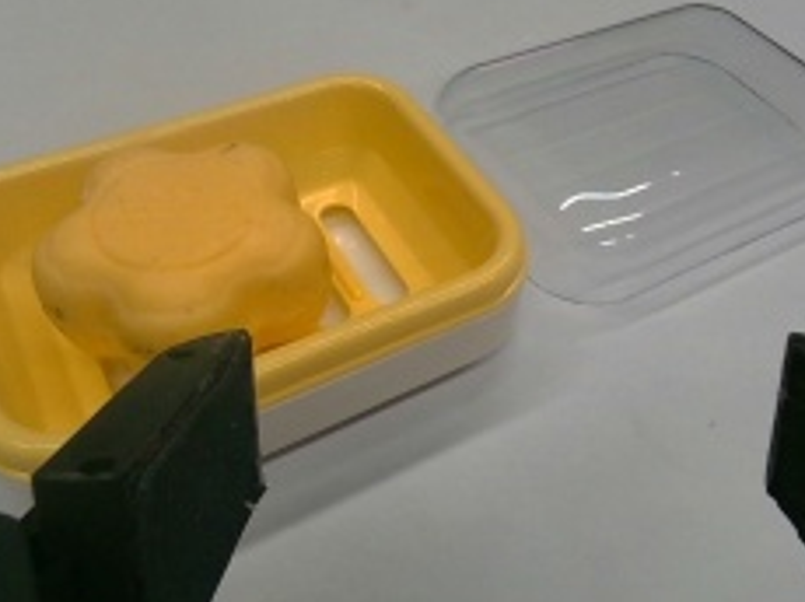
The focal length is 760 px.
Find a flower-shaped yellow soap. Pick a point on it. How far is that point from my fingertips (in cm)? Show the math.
Where the fingertips would meet: at (506, 387), depth ≈ 11.4 cm
Flower-shaped yellow soap: at (187, 257), depth ≈ 16.1 cm
Forward = object depth - fingertip depth = 16.1 - 11.4 = 4.7 cm
Right of the fingertips ≈ -6.4 cm
Down from the fingertips ≈ -2.4 cm
Distance = √(forward² + right² + down²) = √(4.7² + (-6.4)² + (-2.4)²) = 8.3 cm
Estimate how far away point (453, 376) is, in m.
0.20
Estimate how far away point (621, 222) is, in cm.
24.2
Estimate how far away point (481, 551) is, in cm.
17.4
